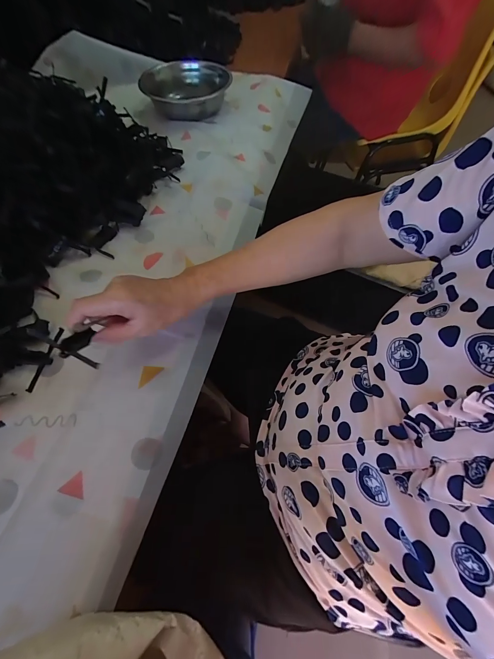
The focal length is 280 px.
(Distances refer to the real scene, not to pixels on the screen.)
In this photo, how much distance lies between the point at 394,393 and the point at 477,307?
0.289 ft

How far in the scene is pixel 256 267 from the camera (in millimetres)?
342

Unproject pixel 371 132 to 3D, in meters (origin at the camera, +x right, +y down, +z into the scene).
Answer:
(0.407, -0.646, 0.920)

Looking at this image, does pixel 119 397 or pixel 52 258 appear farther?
pixel 52 258

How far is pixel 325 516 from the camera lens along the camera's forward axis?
0.872 feet

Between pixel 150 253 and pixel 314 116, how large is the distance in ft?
2.37

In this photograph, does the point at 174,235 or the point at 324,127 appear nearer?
the point at 174,235

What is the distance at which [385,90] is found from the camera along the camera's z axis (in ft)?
2.63

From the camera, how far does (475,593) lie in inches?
6.38

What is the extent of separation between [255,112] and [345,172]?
103.9 centimetres

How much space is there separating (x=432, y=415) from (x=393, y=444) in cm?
4.1

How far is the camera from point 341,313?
85.2 centimetres

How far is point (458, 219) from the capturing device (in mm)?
232

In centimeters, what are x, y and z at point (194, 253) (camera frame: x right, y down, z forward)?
(-8.3, -11.9, 44.1)

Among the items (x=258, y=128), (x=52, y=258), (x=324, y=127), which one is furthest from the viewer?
(x=324, y=127)

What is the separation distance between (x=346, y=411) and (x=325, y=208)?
0.24 metres

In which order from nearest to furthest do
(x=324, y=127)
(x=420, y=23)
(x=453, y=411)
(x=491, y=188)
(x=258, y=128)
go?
(x=453, y=411), (x=491, y=188), (x=258, y=128), (x=420, y=23), (x=324, y=127)

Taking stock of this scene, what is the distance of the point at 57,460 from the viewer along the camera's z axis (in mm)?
299

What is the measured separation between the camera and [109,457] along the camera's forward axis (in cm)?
30.3

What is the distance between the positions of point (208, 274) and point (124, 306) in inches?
3.91

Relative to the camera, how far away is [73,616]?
0.769 feet

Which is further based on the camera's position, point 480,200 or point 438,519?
point 480,200

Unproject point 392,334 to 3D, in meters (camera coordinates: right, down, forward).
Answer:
(0.131, 0.004, 0.252)
